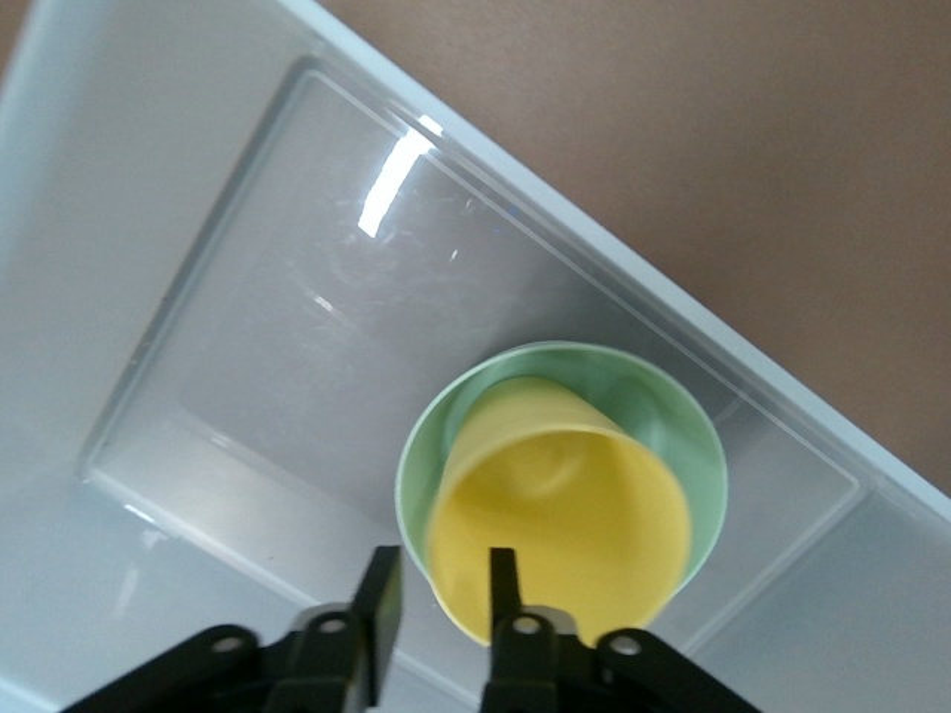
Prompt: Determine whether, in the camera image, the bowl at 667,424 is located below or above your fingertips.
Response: above

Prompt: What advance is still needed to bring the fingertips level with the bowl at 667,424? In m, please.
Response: 0.070 metres

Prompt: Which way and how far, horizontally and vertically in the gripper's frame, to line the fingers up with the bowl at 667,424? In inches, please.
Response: 3.4 inches to the right / 1.2 inches up

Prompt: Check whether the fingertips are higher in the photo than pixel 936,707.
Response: yes

